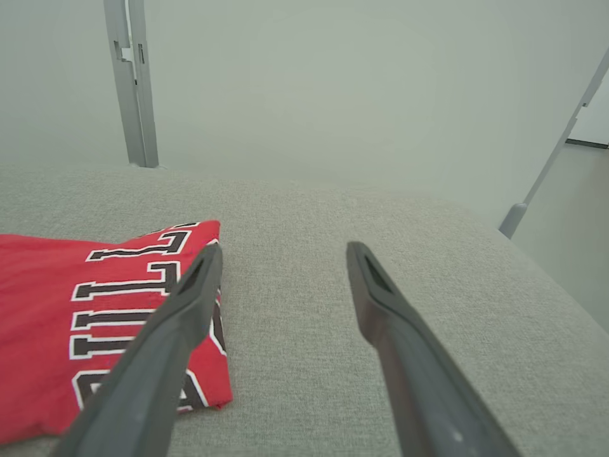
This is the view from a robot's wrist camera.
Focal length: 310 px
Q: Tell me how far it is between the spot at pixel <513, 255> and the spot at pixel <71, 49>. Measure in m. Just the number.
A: 0.847
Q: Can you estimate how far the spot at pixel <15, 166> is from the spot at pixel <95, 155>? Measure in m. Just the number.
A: 0.353
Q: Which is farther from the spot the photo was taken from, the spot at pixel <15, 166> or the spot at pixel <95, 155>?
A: spot at pixel <95, 155>
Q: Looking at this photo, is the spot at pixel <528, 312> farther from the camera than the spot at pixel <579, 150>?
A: No
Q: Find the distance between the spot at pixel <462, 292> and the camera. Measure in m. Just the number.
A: 0.309
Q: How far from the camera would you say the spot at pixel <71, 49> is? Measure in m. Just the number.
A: 0.580
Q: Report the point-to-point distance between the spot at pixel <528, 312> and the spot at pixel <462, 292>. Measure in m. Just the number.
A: 0.061
